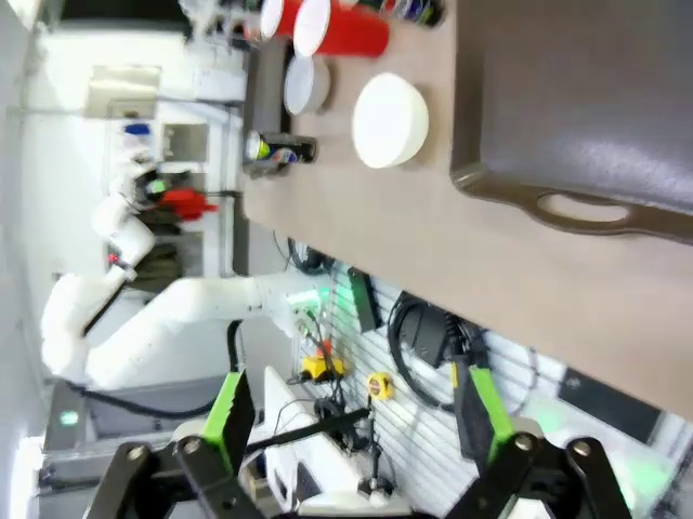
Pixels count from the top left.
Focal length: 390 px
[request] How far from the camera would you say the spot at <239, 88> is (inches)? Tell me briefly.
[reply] Close to 144.6 inches.
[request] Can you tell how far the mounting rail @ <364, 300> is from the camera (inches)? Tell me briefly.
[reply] Looks like 32.3 inches.
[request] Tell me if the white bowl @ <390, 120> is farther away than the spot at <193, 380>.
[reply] Nope
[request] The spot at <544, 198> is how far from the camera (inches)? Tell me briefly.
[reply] 12.3 inches, roughly.
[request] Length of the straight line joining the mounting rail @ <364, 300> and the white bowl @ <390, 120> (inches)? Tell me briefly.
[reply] About 18.1 inches.
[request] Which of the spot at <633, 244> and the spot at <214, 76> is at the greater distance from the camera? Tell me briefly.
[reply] That would be the spot at <214, 76>.
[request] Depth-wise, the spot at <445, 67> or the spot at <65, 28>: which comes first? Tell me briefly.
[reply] I'd say the spot at <445, 67>.
